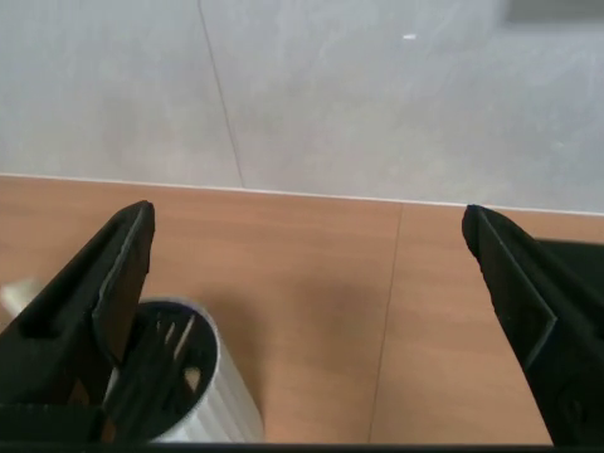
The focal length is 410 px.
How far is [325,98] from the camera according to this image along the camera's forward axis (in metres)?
0.670

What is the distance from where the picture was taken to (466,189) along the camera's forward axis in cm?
73.4

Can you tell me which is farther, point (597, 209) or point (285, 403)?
point (597, 209)

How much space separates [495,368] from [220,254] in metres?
0.464

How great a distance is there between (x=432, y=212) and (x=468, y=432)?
39.5cm

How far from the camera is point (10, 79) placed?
2.603 ft

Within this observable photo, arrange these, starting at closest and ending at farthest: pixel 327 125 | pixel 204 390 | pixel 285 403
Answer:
pixel 204 390 → pixel 285 403 → pixel 327 125

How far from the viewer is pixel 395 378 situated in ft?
1.734

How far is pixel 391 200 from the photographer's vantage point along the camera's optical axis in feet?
2.558

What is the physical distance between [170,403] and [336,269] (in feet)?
1.305

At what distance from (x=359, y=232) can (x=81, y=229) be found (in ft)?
1.912

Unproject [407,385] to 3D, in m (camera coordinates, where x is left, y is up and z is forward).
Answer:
(-0.130, -0.199, 0.520)

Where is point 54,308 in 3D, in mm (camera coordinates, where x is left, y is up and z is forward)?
(50, -17, 80)

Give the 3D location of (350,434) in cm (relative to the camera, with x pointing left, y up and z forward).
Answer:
(-5.6, -24.3, 48.0)

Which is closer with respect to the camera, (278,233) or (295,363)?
(295,363)

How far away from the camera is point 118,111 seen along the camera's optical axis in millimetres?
784

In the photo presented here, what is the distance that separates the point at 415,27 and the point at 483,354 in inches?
17.61

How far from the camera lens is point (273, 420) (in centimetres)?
50.1

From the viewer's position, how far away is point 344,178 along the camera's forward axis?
0.770m

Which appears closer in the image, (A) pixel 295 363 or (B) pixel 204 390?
(B) pixel 204 390

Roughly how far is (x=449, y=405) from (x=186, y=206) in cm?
61.8

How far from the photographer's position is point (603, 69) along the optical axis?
0.560 metres

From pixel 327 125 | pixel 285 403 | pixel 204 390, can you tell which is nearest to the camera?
pixel 204 390
